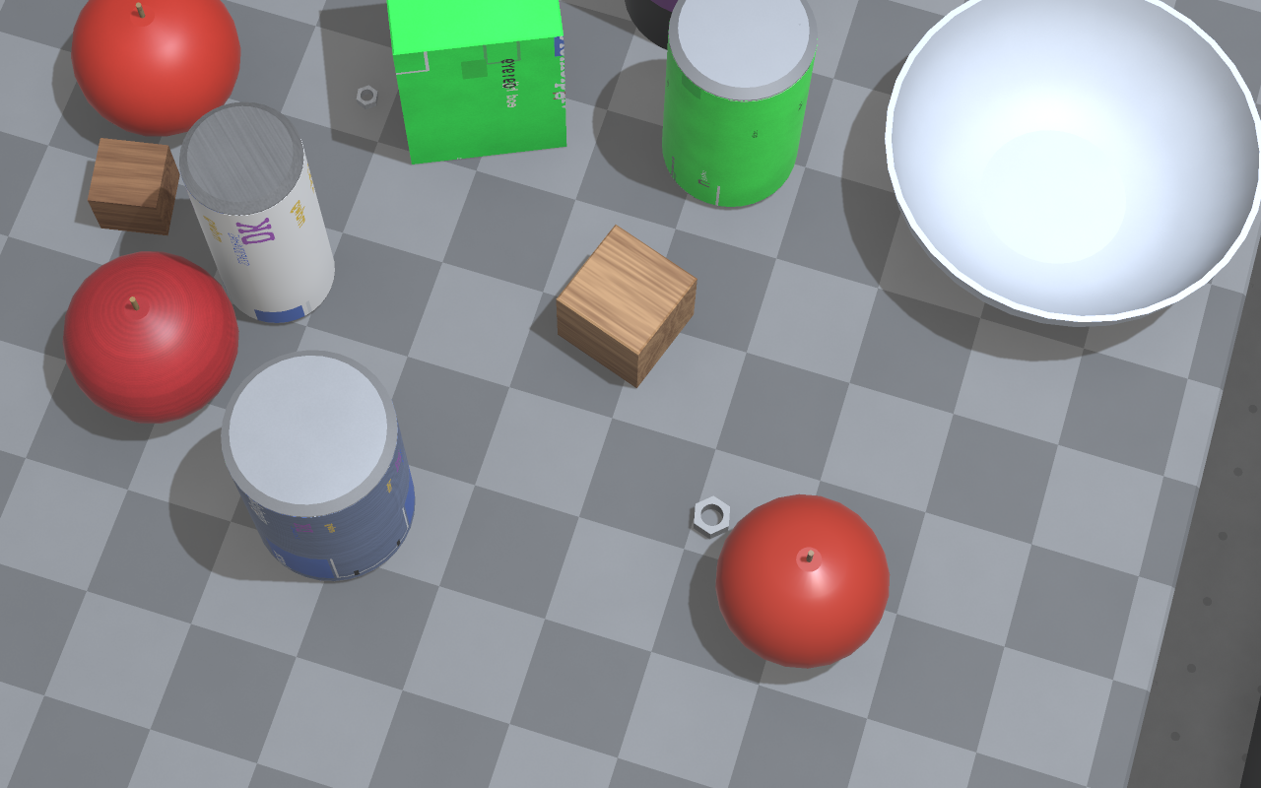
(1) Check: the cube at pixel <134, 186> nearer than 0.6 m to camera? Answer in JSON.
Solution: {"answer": false}
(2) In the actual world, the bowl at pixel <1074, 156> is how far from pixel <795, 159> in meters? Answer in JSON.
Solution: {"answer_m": 0.137}
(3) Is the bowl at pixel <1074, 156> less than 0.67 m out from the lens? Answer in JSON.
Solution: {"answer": false}
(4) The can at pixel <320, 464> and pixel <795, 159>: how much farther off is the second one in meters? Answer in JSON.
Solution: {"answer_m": 0.159}
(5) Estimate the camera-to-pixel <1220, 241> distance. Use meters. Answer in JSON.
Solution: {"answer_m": 1.093}
